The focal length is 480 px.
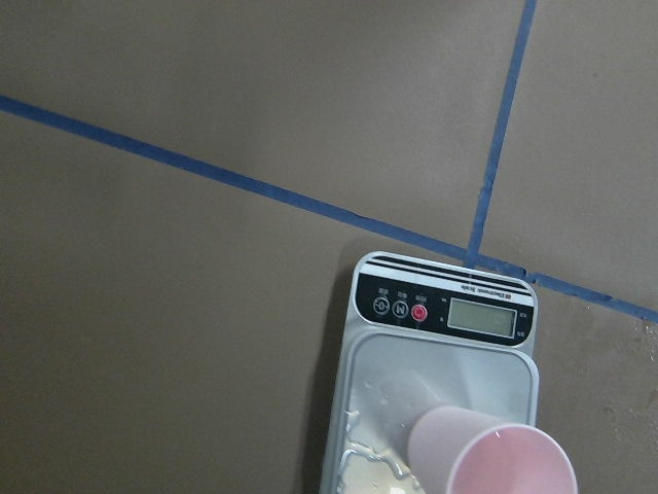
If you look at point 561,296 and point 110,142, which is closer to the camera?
point 110,142

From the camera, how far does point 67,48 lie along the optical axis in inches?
13.26

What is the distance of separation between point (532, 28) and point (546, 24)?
15 millimetres

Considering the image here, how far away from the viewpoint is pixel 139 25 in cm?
34.6

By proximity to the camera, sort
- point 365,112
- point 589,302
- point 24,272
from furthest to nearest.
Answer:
point 589,302
point 365,112
point 24,272

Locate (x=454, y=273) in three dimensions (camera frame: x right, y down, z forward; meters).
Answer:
(0.095, 0.018, 0.362)

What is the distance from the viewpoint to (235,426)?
0.343 metres

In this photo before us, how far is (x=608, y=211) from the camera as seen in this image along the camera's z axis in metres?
0.409

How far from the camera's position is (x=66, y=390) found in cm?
32.4

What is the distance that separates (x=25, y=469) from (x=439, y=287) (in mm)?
312

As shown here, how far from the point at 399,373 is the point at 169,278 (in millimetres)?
176

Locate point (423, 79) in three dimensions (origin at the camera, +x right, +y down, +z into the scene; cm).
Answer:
(7.5, -13.7, 38.5)

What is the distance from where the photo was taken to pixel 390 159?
37.6cm

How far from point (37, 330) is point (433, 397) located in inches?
10.88

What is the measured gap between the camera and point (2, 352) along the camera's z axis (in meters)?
0.319

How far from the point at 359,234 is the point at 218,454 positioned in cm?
19.0

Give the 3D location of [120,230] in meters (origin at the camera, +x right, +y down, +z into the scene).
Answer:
(-0.147, -0.014, 0.337)

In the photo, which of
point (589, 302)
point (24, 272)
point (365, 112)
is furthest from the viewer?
point (589, 302)

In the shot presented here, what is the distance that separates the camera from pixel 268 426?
13.66 inches

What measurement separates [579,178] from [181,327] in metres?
0.344

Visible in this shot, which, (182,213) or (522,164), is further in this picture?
(522,164)

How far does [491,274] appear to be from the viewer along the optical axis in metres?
0.367

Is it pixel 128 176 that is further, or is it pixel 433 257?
pixel 433 257
